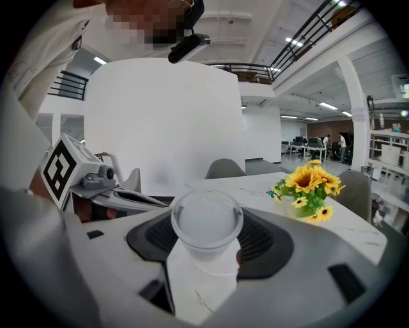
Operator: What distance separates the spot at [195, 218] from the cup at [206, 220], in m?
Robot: That's roughly 0.010 m.
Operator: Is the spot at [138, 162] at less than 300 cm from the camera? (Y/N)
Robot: Y
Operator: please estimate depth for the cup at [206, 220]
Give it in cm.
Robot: Approximately 7.5 cm.
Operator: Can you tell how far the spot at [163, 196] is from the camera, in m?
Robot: Approximately 1.605 m.
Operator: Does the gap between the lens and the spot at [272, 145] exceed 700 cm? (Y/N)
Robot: N
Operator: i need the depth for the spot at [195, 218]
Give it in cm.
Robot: The spot at [195, 218] sits about 7.7 cm away.
